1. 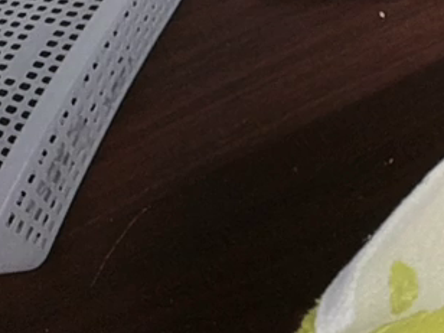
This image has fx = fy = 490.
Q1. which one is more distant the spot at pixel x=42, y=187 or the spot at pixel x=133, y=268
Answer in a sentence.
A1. The spot at pixel x=133, y=268 is deeper.

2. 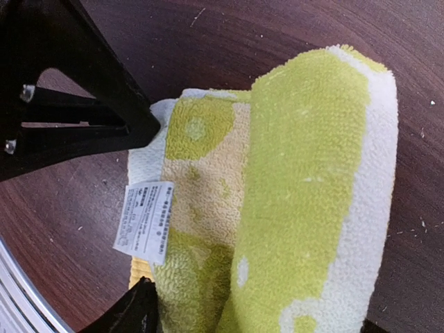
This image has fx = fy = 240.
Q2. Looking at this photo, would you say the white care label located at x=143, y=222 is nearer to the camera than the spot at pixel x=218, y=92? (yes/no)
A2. yes

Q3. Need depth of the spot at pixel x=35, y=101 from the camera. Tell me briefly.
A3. 3.1 inches from the camera.

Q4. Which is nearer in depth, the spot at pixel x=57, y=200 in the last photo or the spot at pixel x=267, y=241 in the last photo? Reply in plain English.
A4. Looks like the spot at pixel x=267, y=241 in the last photo.

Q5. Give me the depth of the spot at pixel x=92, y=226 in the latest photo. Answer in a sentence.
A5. The depth is 5.0 inches.

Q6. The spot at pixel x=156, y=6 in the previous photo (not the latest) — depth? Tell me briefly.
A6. Maybe 11.2 inches.

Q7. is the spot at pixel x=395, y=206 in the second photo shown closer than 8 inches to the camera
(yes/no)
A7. yes

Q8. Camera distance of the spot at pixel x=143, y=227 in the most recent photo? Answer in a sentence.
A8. The camera is 3.6 inches from the spot at pixel x=143, y=227 in the most recent photo.

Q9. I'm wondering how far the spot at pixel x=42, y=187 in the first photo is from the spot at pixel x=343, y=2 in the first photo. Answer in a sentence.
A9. It comes to 9.1 inches.

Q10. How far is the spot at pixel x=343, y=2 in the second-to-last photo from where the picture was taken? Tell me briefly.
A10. 12.6 inches from the camera.

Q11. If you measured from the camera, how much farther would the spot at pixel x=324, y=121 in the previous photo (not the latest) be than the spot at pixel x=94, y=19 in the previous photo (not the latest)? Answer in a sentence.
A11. The spot at pixel x=324, y=121 in the previous photo (not the latest) is 3.2 inches farther back.

